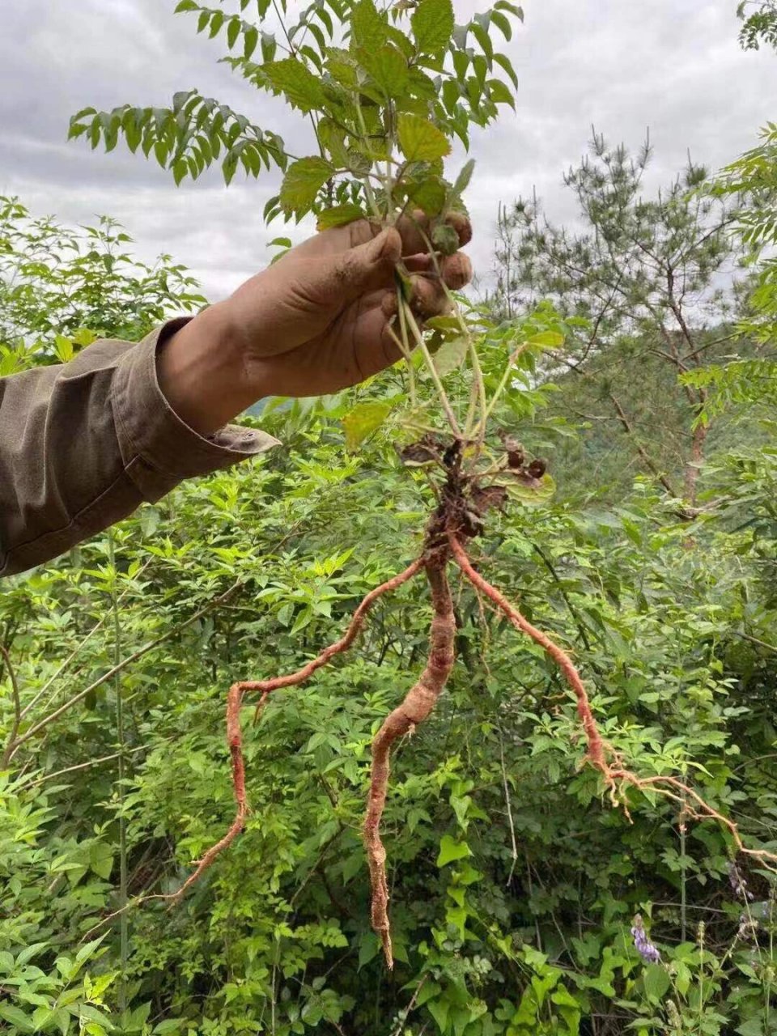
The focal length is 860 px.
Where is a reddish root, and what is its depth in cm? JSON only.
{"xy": [404, 726], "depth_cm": 45.8}
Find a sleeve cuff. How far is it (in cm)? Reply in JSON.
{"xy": [163, 429], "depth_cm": 49.5}
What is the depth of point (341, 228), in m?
0.495
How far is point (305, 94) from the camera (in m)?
0.460
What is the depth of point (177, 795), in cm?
67.9
